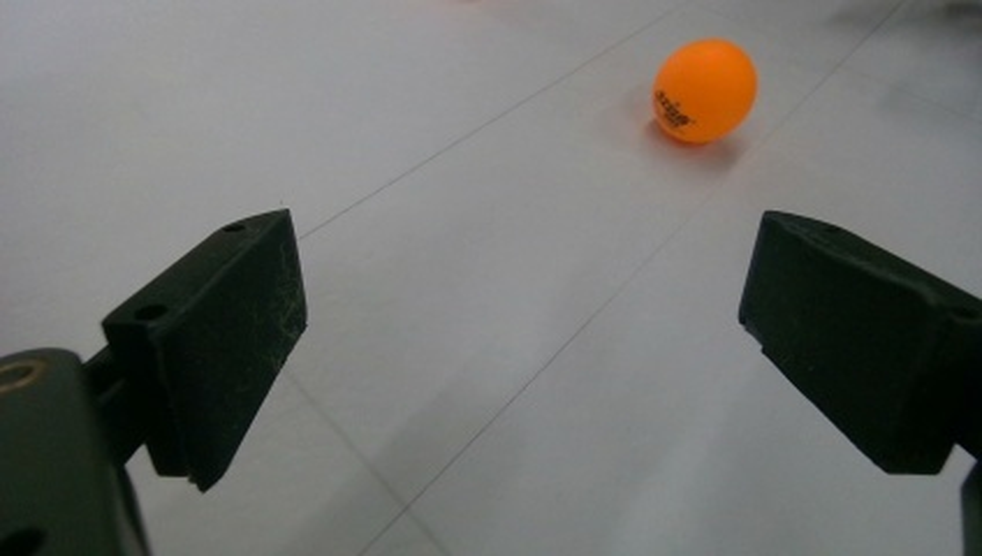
<question>What gripper opening do I need for the orange ball at column 705, row 91, in cm?</question>
<answer>3.8</answer>
